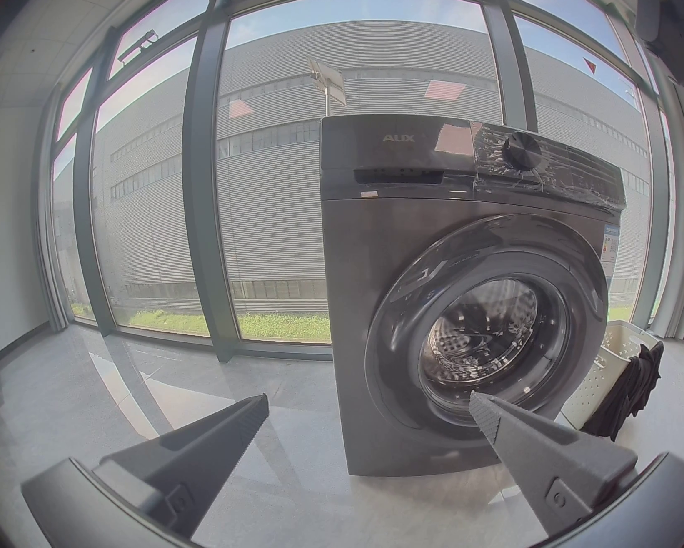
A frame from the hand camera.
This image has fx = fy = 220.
Input: Has pixel (295, 151) got more than 200 cm of space between it and the camera?
Output: Nope.
Input: i need the depth for pixel (171, 373)
Output: 90.0 cm.
Input: Would you say pixel (290, 398) is behind pixel (216, 157), depth-wise, from the camera's view?
Output: Nope.
Input: What's the difference between how far pixel (288, 139) is and how far pixel (547, 252) is from the camera?
Output: 61.9 cm.
Input: Report the depth value at pixel (540, 373).
Output: 29.8 cm.
Input: How long would a straight line from pixel (295, 151) to pixel (547, 252) be?
Output: 93.2 cm.
